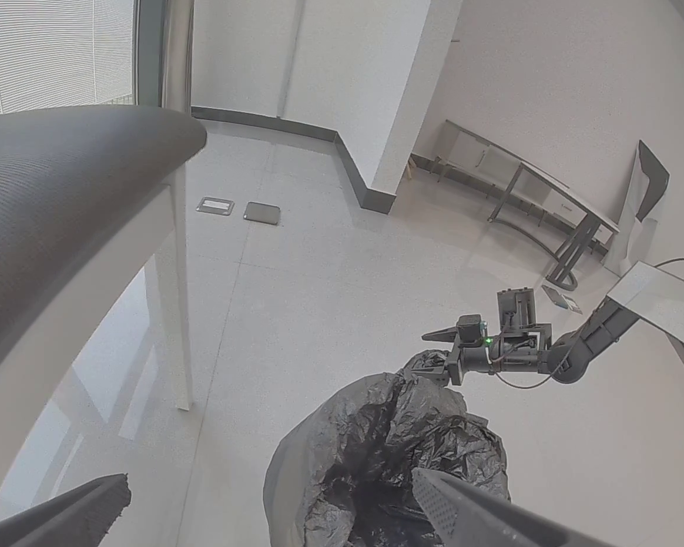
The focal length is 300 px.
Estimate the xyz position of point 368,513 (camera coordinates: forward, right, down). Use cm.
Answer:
(30.5, 4.8, 28.6)

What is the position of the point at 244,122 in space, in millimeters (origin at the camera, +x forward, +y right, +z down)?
(2123, -666, -1157)

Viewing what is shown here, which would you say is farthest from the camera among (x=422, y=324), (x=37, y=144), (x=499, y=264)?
(x=499, y=264)

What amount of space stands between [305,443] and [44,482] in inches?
16.52

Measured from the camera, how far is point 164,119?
18.7cm

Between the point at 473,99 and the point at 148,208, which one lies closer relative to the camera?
the point at 148,208

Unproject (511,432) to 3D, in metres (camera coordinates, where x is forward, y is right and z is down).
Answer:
(0.661, 0.438, 0.363)

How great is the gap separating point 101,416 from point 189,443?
0.531 ft

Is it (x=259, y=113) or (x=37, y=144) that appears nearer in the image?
(x=37, y=144)

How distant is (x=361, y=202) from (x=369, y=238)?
0.978ft

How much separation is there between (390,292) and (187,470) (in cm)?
72.2

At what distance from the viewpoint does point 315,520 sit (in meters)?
0.191

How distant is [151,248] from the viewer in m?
0.199

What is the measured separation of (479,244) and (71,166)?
1.661 metres

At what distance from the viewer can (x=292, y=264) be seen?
872 mm

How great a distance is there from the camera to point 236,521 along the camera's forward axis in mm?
325

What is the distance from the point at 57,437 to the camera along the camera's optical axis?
0.952 feet

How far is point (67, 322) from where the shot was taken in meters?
0.104

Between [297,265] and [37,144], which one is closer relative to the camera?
[37,144]

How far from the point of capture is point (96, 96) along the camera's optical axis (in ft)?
3.851

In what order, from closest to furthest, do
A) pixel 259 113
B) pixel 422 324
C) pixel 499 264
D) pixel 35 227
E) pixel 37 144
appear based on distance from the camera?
1. pixel 35 227
2. pixel 37 144
3. pixel 422 324
4. pixel 499 264
5. pixel 259 113

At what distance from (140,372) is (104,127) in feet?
1.513

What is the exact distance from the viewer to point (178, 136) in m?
0.178
